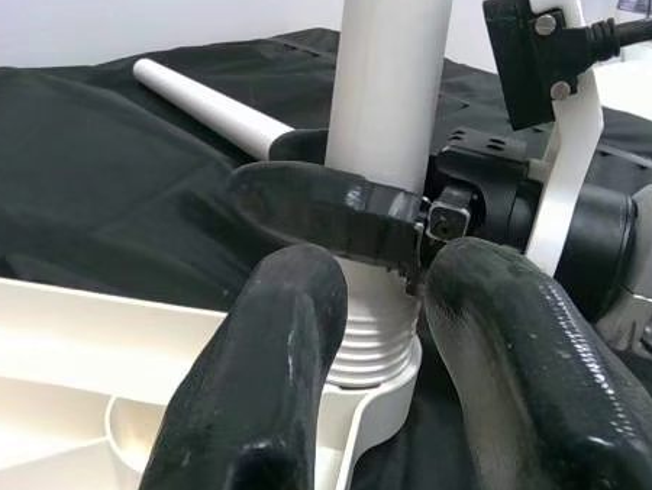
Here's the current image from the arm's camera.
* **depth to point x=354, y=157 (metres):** 0.200
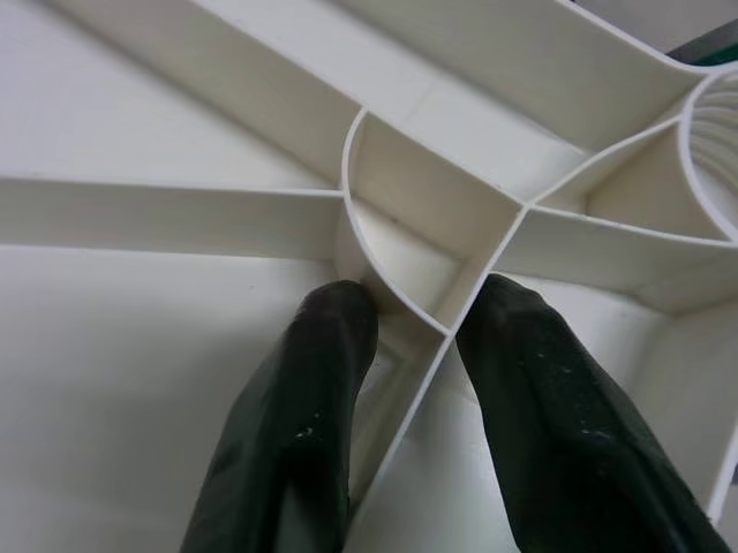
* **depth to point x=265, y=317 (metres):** 0.112
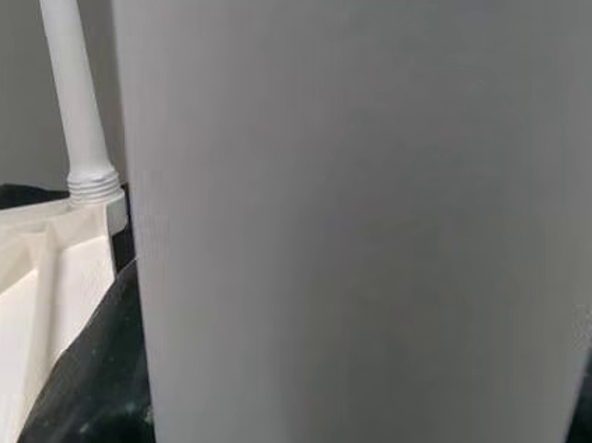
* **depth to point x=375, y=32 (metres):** 0.046
